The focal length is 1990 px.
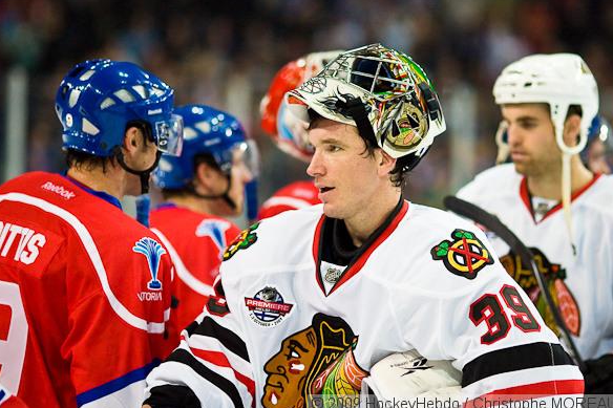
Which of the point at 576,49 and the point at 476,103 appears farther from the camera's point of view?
the point at 576,49

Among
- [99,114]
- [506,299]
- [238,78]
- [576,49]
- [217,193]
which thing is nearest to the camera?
[506,299]

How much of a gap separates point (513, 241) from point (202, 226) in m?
1.13

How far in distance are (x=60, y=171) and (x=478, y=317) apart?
7.46 meters

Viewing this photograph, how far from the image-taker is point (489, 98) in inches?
571

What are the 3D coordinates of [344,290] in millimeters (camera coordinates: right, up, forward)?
(90, -201, 4664)

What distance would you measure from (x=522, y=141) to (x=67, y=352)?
2.41 metres

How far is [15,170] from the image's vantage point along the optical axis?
37.8 feet

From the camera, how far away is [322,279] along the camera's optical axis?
15.7ft

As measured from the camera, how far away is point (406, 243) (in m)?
4.63

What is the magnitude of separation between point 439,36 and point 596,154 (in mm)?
10810

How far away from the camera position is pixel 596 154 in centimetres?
782

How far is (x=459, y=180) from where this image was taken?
14210 millimetres

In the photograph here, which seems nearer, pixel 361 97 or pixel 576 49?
pixel 361 97

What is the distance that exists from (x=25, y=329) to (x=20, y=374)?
0.38ft

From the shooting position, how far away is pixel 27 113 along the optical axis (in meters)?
11.9

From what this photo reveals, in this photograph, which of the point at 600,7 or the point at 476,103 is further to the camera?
the point at 600,7

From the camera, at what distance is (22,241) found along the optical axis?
4989mm

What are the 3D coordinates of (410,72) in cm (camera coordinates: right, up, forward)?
(25, 31, 468)

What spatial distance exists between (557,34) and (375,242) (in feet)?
48.5

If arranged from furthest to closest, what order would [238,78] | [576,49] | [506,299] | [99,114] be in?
[576,49]
[238,78]
[99,114]
[506,299]

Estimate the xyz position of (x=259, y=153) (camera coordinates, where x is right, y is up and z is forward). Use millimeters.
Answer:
(-328, 354, 14008)

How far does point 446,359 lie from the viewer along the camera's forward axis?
440cm
